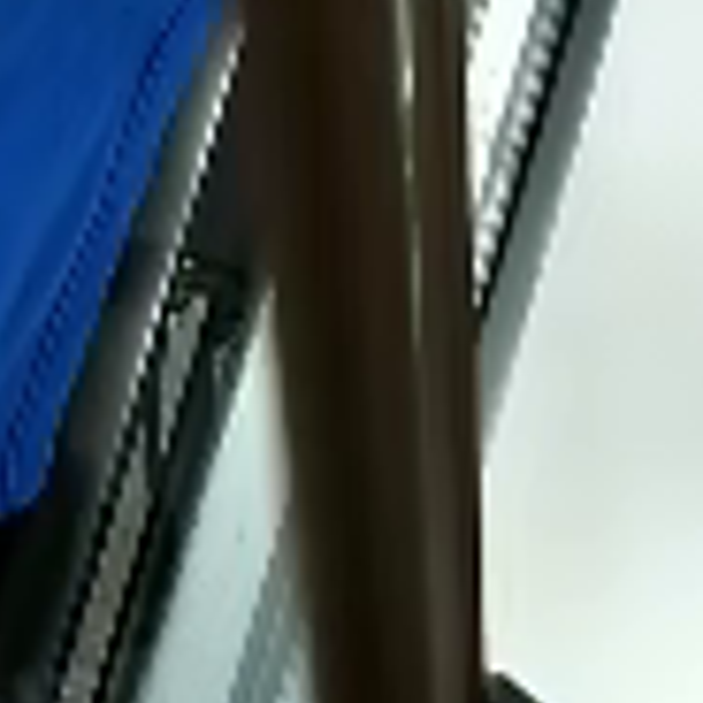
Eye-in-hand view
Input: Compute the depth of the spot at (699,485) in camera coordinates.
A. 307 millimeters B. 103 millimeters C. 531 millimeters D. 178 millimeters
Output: A
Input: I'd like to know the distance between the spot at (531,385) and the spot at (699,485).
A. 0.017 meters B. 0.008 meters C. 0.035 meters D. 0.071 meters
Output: C
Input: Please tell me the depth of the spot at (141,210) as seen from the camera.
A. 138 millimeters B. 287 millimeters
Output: B
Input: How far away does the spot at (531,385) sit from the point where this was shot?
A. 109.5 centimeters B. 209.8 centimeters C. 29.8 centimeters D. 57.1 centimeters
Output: C
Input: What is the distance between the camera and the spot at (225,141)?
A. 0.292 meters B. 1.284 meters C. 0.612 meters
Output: A
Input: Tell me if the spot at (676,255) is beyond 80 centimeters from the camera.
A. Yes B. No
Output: B
